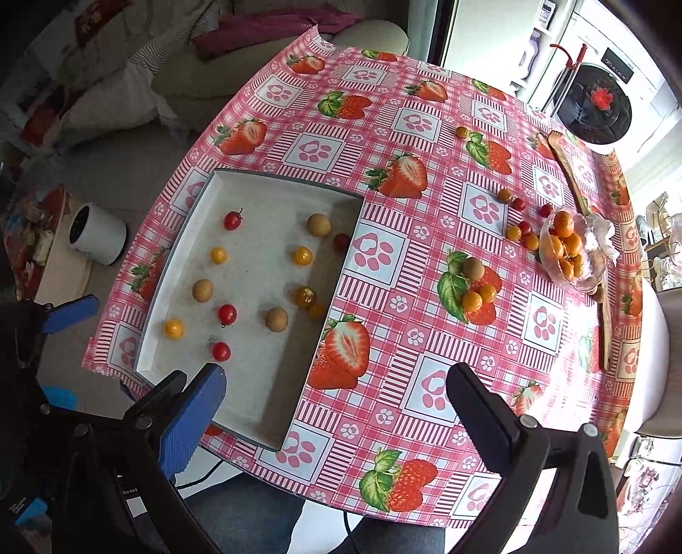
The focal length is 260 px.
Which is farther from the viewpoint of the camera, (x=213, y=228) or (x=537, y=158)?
(x=537, y=158)

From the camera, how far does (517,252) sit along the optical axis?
0.980 feet

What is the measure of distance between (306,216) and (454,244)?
0.606 feet

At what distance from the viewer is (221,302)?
28.7 cm

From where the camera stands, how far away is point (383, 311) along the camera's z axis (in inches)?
11.20

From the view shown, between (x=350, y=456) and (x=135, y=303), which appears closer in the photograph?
(x=350, y=456)

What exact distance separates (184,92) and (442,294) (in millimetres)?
1136

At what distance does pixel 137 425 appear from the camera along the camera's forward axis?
5.5 centimetres

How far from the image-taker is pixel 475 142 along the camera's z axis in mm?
353

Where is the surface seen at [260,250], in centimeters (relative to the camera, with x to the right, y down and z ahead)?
(-9.6, -3.2, 30.3)

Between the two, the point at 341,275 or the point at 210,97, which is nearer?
the point at 341,275

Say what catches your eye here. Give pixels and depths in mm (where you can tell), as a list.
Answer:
- glass bowl (568,251)
- desk (427,238): 307 mm

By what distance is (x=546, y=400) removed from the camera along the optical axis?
0.241m

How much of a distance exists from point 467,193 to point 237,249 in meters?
0.314

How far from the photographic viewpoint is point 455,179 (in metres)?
0.331

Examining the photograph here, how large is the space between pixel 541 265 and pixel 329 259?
298 mm

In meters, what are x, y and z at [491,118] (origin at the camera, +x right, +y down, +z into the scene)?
(0.289, -0.308, 0.375)

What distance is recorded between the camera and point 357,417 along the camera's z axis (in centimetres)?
25.3
